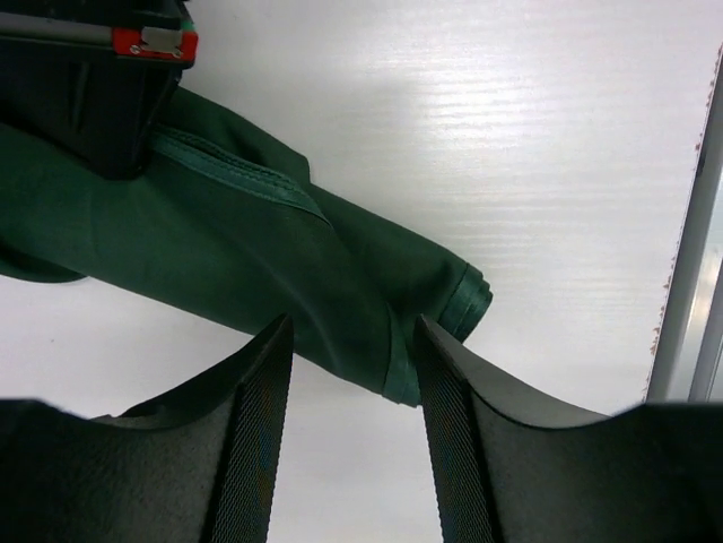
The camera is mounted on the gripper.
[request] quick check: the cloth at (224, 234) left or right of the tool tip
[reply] Left
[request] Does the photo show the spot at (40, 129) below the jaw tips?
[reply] No
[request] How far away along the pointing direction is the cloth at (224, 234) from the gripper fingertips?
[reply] 0.049 m
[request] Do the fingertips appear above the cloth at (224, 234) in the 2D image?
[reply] No
